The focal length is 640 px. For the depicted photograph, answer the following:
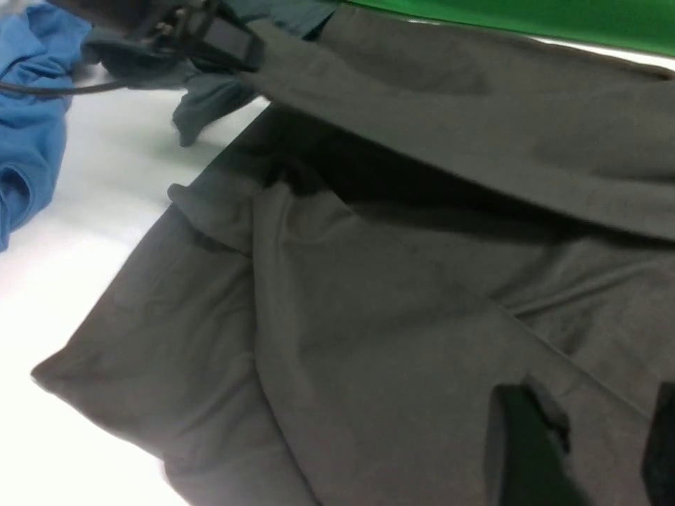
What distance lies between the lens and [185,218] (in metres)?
0.566

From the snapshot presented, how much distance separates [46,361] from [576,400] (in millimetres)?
403

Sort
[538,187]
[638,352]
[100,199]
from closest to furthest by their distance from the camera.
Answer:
[638,352] → [538,187] → [100,199]

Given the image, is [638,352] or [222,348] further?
[222,348]

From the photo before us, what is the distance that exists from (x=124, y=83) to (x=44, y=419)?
351 mm

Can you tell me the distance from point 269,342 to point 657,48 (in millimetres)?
394

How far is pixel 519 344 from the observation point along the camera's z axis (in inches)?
16.65

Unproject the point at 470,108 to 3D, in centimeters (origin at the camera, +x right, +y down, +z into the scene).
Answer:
(11.0, -11.9, 52.4)

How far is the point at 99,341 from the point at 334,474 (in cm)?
23.1

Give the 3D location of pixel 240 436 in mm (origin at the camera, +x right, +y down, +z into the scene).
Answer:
(-67, 127, 443)

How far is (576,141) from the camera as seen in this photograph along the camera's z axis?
498 mm

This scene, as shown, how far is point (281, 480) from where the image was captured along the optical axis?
418 mm

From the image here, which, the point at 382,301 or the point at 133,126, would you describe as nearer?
the point at 382,301

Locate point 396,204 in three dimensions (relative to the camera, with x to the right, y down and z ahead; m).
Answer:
(0.047, -0.039, 0.514)

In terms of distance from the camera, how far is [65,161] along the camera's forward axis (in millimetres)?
649

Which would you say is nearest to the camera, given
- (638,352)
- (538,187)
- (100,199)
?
(638,352)

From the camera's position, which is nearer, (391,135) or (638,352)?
(638,352)

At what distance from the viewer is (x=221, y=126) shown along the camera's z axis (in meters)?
0.619

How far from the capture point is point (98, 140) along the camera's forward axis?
2.139ft

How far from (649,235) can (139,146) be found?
1.516 ft

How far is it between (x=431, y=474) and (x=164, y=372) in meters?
0.216

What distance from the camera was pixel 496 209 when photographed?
0.486 m

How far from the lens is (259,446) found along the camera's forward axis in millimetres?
434
